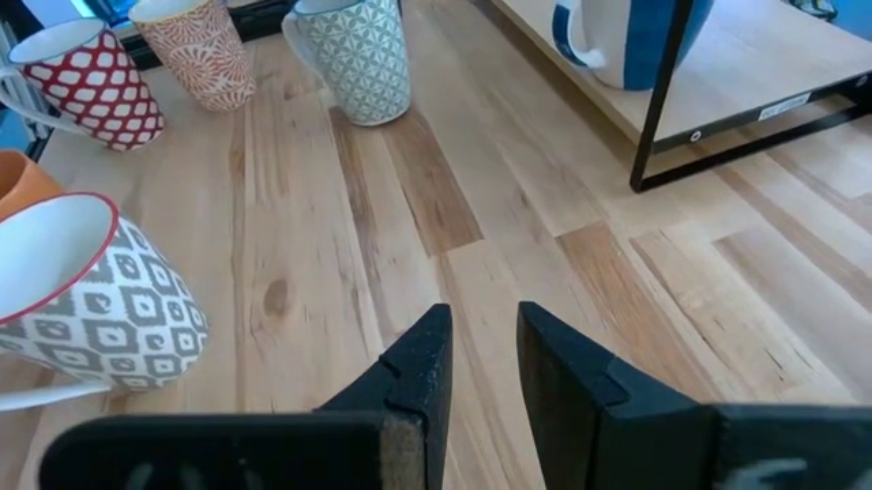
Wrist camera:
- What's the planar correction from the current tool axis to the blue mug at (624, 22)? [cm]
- 10.3 centimetres right, 9.0 centimetres up.
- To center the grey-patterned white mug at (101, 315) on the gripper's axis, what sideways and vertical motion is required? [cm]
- 18.1 centimetres left, 5.3 centimetres down.
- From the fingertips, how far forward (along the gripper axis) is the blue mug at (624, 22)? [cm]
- Approximately 21.4 centimetres.
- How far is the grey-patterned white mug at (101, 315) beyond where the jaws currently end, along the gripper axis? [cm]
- Approximately 9.5 centimetres.
